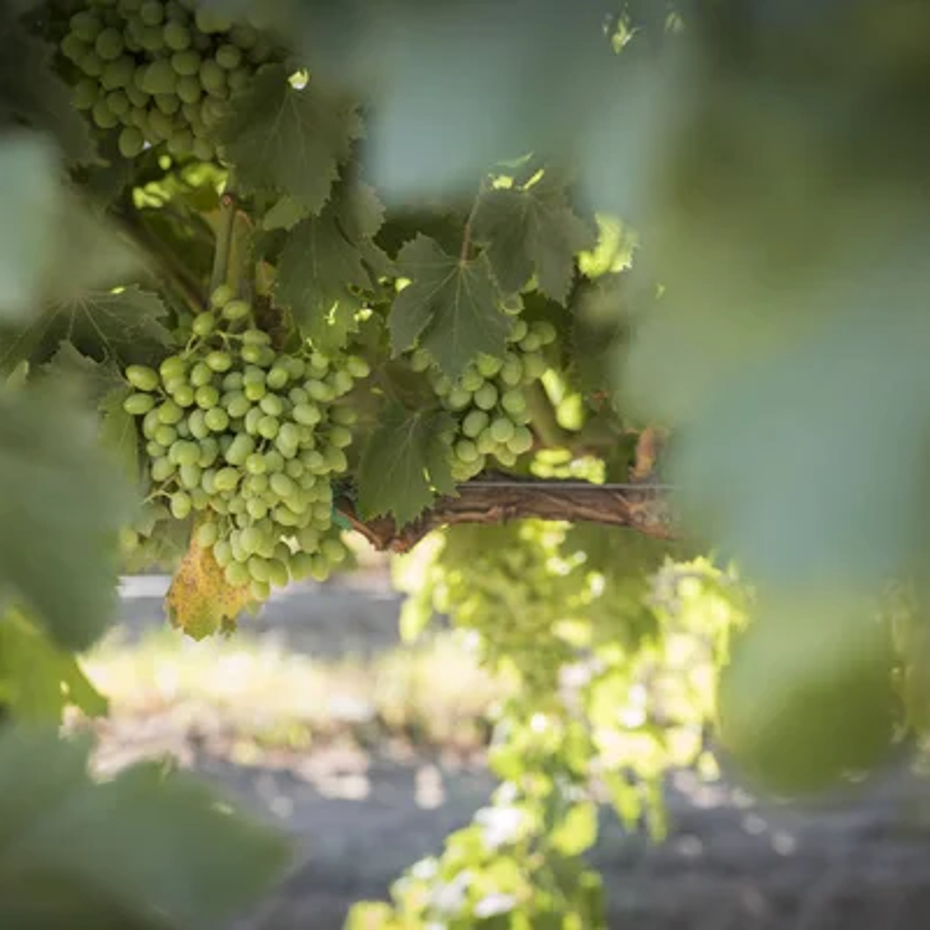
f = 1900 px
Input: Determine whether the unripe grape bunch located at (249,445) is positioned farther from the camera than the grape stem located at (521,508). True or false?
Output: False.
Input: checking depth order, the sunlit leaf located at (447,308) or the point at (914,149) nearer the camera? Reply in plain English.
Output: The point at (914,149), it seems.
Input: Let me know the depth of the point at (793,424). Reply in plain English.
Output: 57.6 cm.
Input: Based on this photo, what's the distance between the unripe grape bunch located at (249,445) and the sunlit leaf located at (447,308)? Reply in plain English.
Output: About 14.6 cm apart.
